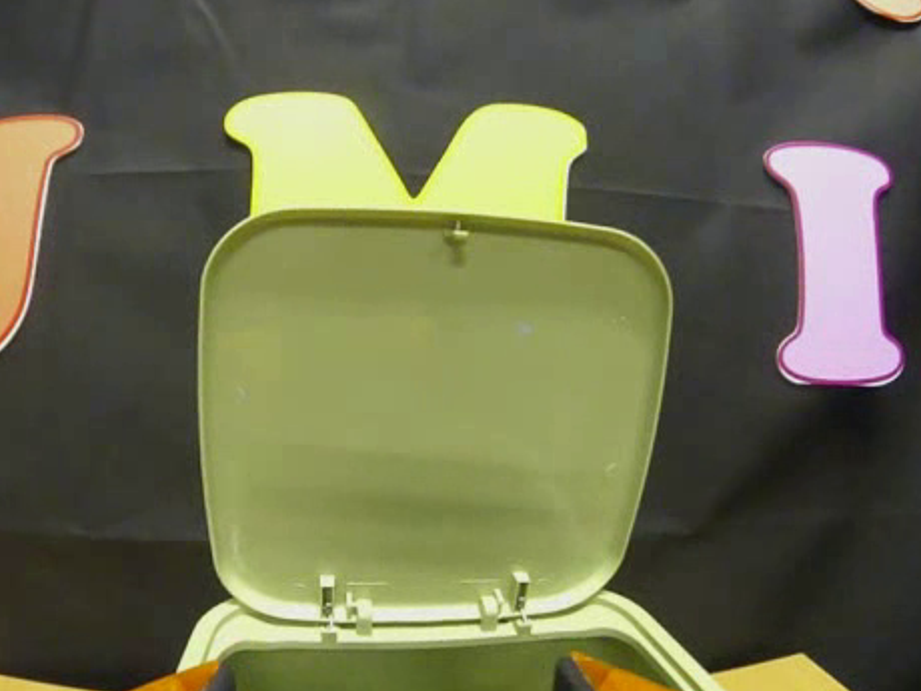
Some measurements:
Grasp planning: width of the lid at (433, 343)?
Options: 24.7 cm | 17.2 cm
17.2 cm
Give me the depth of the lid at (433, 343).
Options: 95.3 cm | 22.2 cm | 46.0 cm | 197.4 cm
22.2 cm
